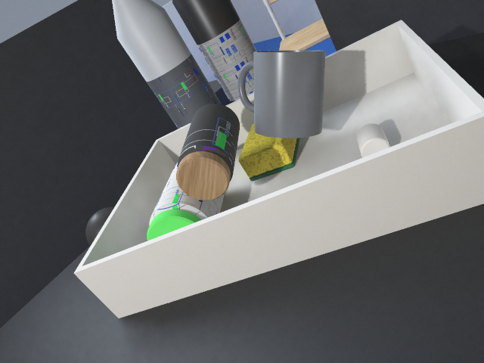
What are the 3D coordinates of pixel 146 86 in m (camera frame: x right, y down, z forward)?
(-0.251, -0.249, 1.068)

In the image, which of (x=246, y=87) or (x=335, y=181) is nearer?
(x=335, y=181)

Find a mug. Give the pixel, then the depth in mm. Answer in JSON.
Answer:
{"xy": [286, 92], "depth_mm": 449}

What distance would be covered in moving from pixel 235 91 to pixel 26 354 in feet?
1.66

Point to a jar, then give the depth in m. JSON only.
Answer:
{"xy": [209, 153], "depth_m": 0.417}

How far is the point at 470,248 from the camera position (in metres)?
0.29

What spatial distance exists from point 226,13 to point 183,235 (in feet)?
1.46

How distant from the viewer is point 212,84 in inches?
99.73

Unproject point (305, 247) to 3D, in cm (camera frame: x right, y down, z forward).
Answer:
(5.7, 5.9, 36.5)

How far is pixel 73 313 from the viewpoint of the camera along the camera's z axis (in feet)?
1.67

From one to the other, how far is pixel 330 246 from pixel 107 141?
78.4 cm

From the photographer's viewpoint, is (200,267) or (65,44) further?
(65,44)

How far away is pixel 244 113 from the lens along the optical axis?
2.026ft

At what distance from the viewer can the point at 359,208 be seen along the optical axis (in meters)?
0.34

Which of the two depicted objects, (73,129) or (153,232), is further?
(73,129)

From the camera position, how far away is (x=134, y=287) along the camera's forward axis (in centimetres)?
41.9

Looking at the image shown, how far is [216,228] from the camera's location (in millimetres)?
364

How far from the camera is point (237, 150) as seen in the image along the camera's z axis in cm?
65.3

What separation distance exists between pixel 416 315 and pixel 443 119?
243 mm
